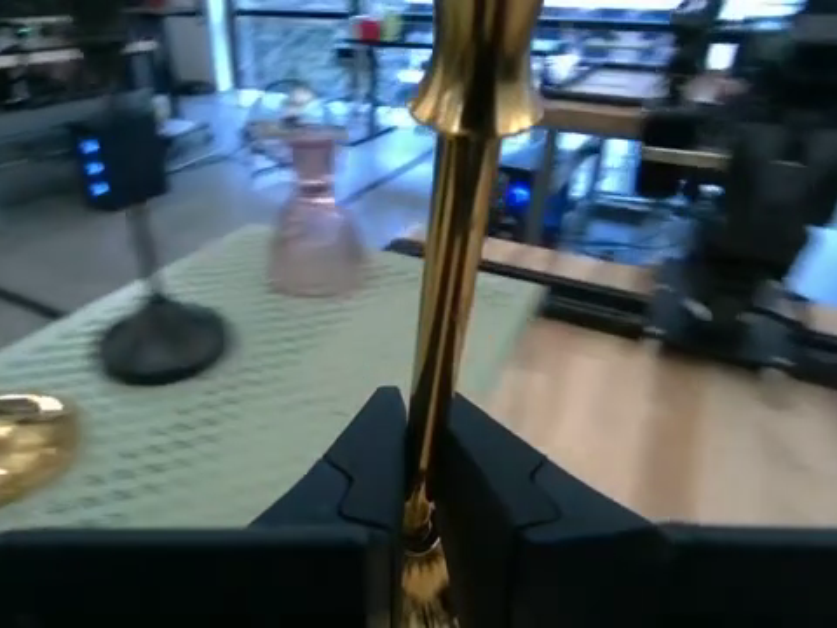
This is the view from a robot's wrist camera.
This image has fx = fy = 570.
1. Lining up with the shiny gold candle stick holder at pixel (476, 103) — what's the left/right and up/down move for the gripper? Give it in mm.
right: 2 and up: 56
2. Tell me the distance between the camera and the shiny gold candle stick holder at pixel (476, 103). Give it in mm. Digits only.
62
